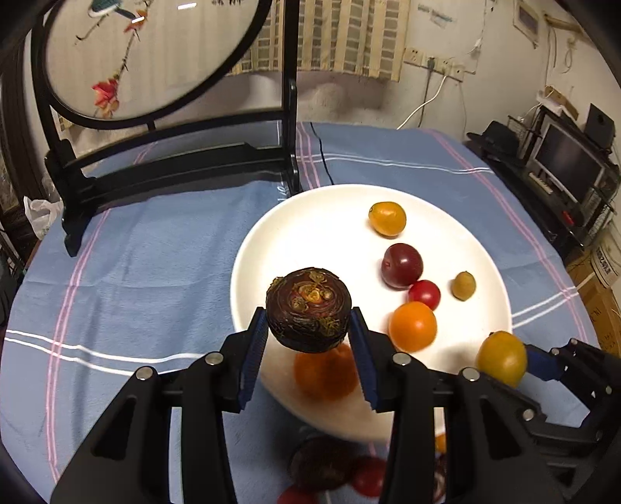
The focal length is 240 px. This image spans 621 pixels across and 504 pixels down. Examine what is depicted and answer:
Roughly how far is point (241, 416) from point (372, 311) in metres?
0.134

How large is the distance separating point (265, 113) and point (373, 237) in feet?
0.620

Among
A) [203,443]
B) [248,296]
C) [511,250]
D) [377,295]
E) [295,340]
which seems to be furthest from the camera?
[511,250]

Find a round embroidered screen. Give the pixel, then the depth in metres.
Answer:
[163,171], 0.259 metres

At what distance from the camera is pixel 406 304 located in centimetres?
16.0

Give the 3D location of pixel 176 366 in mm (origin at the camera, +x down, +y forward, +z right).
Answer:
(86, 151, -101)

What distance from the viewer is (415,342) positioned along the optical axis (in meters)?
0.151

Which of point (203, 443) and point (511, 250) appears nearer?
point (203, 443)

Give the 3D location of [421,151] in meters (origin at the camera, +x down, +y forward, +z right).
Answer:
(-0.218, 0.425, 0.240)

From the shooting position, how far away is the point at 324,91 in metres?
0.794

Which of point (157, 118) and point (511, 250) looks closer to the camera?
point (157, 118)

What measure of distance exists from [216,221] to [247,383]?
0.227 metres

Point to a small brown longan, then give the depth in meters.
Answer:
(463, 285), 0.190 meters

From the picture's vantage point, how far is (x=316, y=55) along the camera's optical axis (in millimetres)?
628

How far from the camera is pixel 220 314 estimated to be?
18.6 centimetres

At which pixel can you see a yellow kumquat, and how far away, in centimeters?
(387, 218), 23.3 centimeters

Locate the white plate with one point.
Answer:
(311, 217)

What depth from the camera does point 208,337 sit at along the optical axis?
0.172 m

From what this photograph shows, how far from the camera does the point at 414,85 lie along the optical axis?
0.764 m

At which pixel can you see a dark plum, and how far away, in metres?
(402, 266), 0.188 metres

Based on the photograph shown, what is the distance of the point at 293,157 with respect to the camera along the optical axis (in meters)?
0.260

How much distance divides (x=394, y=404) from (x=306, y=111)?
40.10 inches

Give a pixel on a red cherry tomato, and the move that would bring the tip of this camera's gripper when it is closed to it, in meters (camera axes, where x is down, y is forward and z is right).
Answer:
(424, 295), offset (-0.002, 0.045, 0.096)
